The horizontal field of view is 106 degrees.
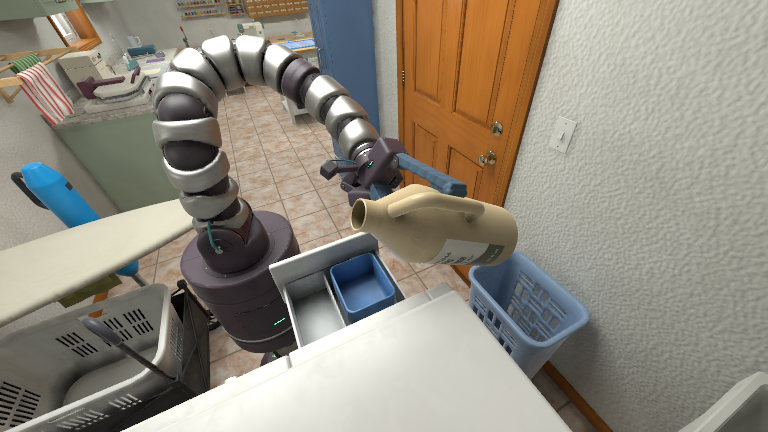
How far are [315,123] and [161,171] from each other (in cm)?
208.2

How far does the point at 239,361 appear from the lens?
1.633 meters

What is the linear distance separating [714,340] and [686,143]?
556 millimetres

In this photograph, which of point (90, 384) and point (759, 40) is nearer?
point (759, 40)

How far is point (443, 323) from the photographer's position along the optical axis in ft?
1.136

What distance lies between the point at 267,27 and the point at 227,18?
64.3 cm

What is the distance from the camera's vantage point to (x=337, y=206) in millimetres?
2659

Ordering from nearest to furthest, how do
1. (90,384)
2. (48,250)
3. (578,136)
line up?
(578,136) < (48,250) < (90,384)

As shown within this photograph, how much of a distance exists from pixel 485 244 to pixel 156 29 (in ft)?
21.271

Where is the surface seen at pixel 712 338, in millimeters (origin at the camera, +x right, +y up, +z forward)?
(915, -341, 815)

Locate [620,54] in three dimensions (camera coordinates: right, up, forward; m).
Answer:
(0.644, 0.440, 0.797)

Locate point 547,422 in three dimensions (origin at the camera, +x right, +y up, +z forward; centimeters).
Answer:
(14.9, -18.9, 26.7)

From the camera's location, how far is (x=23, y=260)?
1076mm

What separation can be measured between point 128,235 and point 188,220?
0.216m

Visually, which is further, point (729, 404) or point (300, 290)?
point (729, 404)

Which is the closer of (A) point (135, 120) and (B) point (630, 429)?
(B) point (630, 429)

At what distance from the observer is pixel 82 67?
8.102 ft

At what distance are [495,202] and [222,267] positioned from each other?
47.29 inches

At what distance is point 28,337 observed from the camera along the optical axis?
1.258 m

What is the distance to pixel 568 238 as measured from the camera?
1136 millimetres

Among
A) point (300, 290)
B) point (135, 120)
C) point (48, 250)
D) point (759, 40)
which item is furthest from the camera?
point (135, 120)

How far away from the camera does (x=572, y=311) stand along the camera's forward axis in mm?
1160

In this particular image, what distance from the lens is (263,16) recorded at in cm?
507.5
